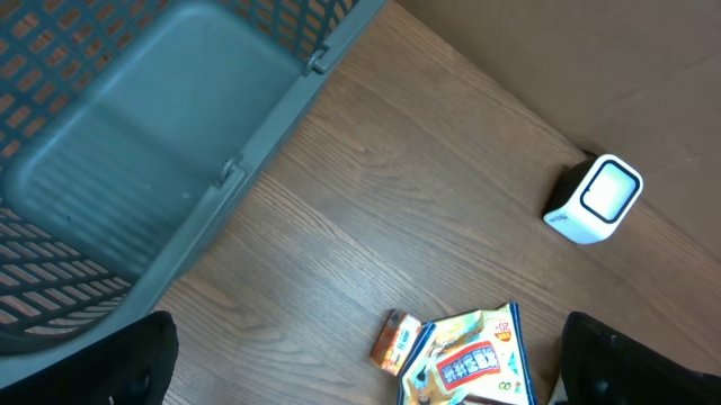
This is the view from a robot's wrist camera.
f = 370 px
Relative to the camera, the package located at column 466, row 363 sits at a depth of 48.3 cm.
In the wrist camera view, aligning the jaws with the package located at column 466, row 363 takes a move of 13.8 cm right and 33.1 cm down.
